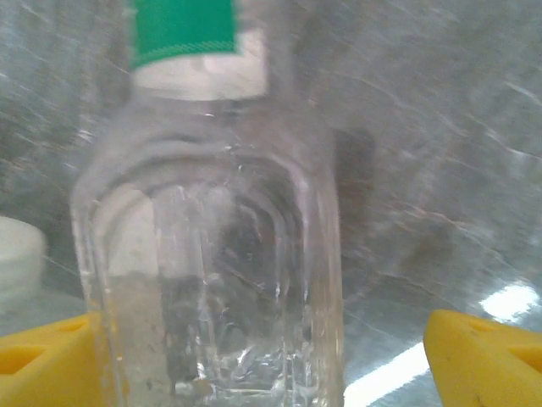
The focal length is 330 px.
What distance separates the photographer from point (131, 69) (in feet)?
0.393

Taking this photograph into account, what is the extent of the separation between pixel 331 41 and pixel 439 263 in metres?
0.082

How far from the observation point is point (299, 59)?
0.110 metres

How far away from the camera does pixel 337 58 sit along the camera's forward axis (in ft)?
0.355

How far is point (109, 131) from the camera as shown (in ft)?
0.406

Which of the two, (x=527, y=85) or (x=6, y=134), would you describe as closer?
(x=527, y=85)

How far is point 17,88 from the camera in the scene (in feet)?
0.421

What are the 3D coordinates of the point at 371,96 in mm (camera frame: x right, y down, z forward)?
(32, -34, 108)

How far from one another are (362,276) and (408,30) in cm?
8.2

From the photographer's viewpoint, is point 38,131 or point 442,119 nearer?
point 442,119

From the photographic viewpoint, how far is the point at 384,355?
4.59 inches

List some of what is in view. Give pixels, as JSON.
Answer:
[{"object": "green-capped bottle", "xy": [218, 254]}]

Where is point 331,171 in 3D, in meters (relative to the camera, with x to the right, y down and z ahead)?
(0.019, -0.010, 0.112)

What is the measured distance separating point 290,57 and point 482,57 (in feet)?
0.195

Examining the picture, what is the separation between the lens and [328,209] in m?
0.113

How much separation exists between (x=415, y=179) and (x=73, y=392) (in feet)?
0.356

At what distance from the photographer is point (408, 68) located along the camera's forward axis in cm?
10.5

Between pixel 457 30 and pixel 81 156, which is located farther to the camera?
pixel 81 156
